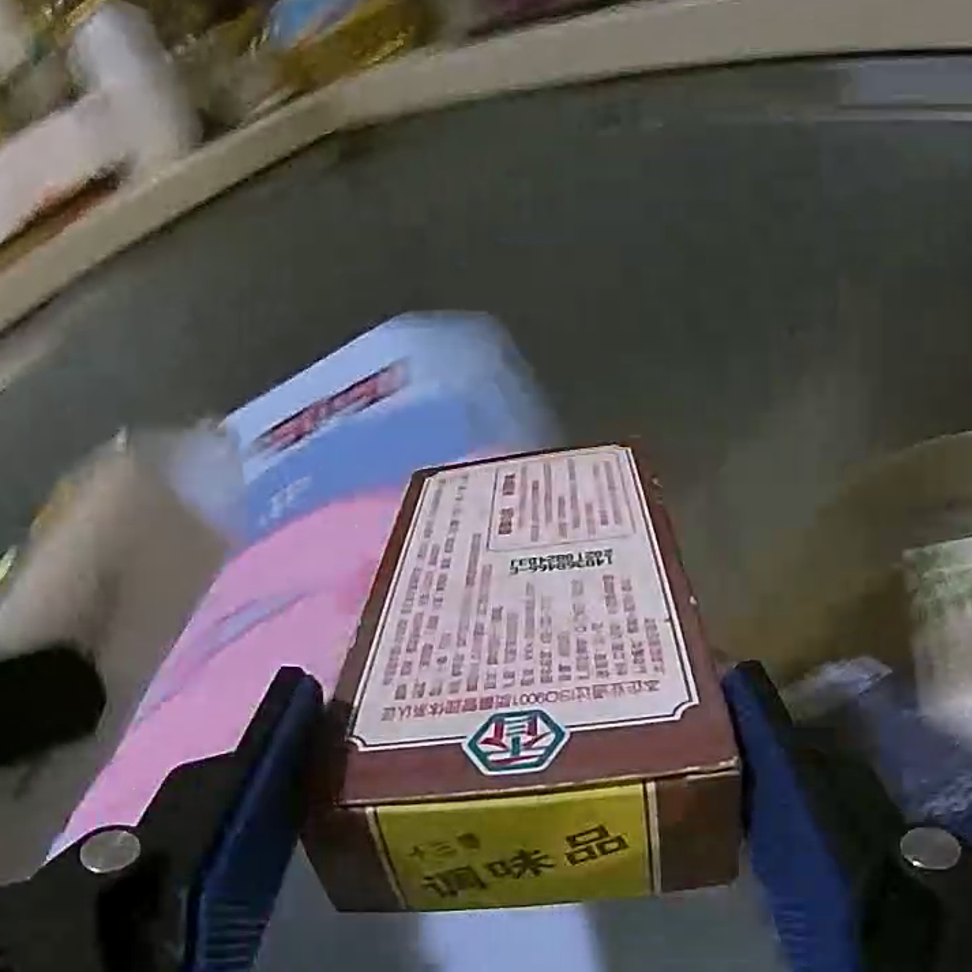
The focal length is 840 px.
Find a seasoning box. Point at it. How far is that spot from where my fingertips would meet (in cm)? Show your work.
Where the fingertips would meet: pixel (524, 712), depth ≈ 12.9 cm
Seasoning box: pixel (528, 724), depth ≈ 10.7 cm
Ahead = object depth - fingertip depth = 10.7 - 12.9 = -2.2 cm
Right of the fingertips ≈ 0.0 cm
Down from the fingertips ≈ -0.5 cm
Straight-line distance = √(ahead² + right² + down²) = √((-2.2)² + 0.0² + (-0.5)²) = 2.3 cm
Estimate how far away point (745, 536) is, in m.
0.75
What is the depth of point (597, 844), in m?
0.10
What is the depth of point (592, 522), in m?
0.15
